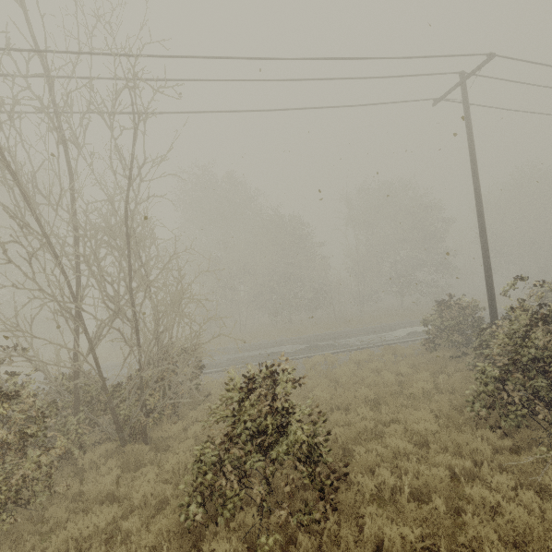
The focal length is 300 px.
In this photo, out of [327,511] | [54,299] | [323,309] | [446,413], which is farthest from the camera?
[323,309]

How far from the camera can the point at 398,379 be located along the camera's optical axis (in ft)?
39.5

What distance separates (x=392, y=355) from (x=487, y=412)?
8.87 meters

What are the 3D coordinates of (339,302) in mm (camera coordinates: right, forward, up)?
(6921, 32459, -2884)

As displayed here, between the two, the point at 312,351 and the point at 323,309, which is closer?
the point at 312,351

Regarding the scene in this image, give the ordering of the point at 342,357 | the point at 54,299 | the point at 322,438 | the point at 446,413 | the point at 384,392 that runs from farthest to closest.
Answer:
the point at 342,357, the point at 384,392, the point at 446,413, the point at 54,299, the point at 322,438

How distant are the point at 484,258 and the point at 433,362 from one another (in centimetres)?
492

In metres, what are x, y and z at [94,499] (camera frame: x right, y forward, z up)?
(-3.96, 6.48, -4.88)

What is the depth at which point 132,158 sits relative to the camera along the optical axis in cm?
844

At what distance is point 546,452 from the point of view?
6.90m

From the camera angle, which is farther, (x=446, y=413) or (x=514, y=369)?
(x=446, y=413)

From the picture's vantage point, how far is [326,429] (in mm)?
8489

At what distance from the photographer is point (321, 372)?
44.3 feet

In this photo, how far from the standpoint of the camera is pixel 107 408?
9031 mm

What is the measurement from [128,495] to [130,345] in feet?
12.0

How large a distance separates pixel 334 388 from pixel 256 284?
2115cm

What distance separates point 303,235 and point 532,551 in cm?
2860

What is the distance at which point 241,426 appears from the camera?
16.4 feet

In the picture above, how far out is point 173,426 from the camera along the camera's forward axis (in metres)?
9.21

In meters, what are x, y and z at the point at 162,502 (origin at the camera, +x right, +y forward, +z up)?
(-2.47, 6.46, -4.92)

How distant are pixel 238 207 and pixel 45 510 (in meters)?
27.5

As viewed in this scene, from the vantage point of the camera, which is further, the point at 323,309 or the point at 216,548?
the point at 323,309
